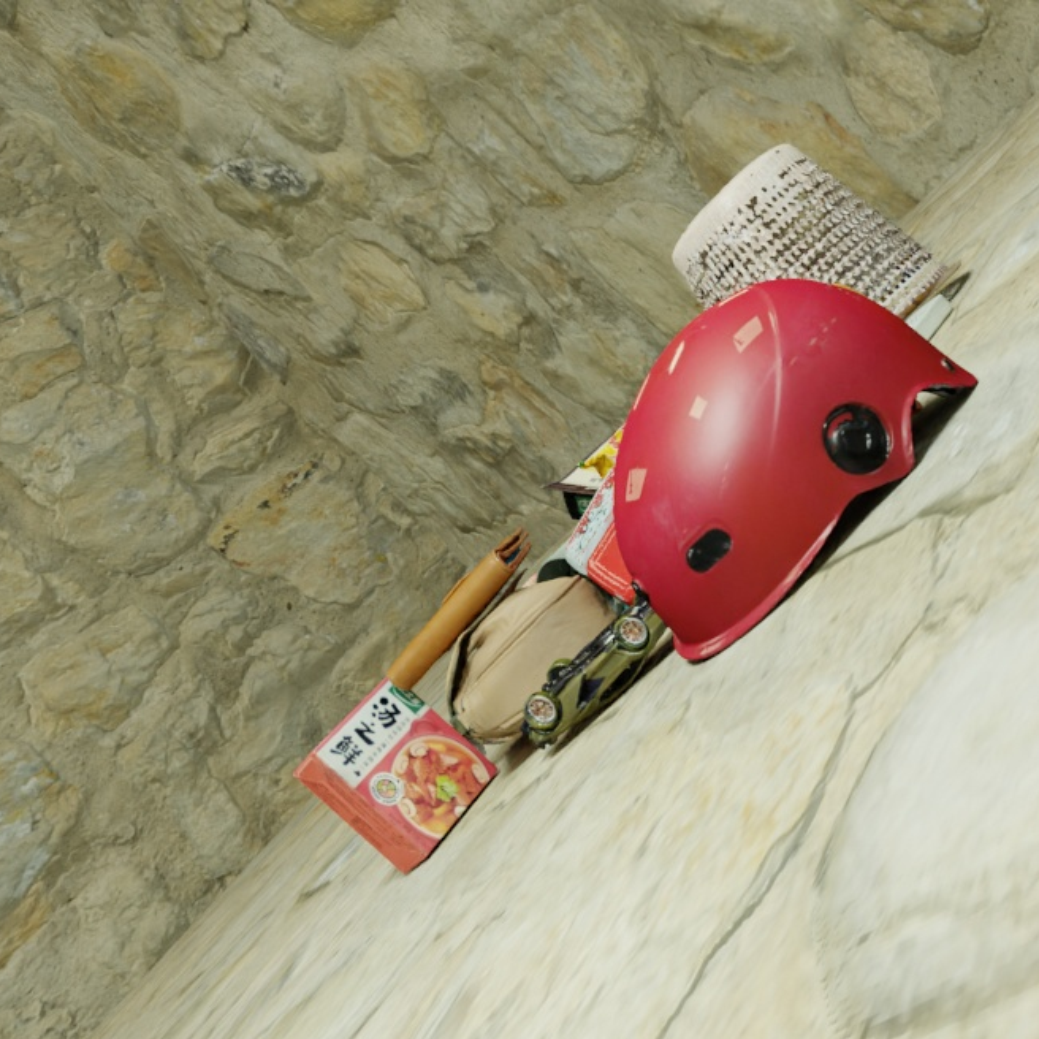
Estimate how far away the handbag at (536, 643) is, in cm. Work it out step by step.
Edges: (580, 576), (457, 728)
True span ≈ 15.1 cm
Span in pixels = √((580 - 457)² + (728 - 576)²) = 196 px
Focal length ≈ 1450 px
Depth = focal length × true span / span in pixels = 1450 × 15.1 / 196 = 111.7 cm
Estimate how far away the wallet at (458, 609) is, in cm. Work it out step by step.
Edges: (526, 530), (393, 684)
True span ≈ 15.9 cm
Span in pixels = √((526 - 393)² + (684 - 530)²) = 203 px
Depth = focal length × true span / span in pixels = 1450 × 15.9 / 203 = 113.6 cm
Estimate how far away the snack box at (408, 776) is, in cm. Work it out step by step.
Edges: (341, 722), (455, 825)
True span ≈ 11.7 cm
Span in pixels = √((455 - 341)² + (825 - 722)²) = 154 px
Depth = focal length × true span / span in pixels = 1450 × 11.7 / 154 = 110.2 cm
